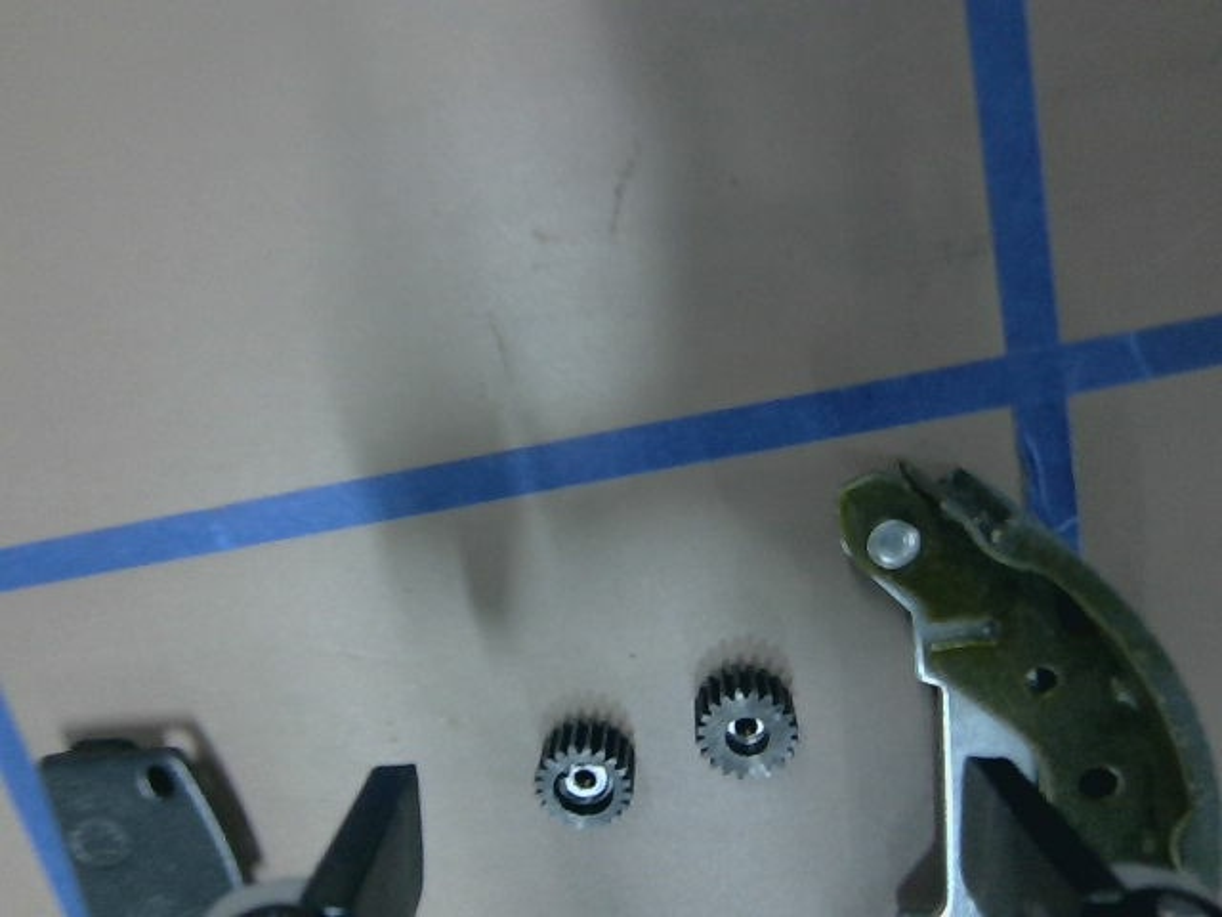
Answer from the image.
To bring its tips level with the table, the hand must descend 3.4 centimetres.
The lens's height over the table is 17.3 centimetres.
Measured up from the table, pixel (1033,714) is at 1.7 centimetres.
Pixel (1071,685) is 1.8 centimetres above the table.
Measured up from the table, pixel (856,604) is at 0.0 centimetres.
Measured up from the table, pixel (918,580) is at 1.8 centimetres.
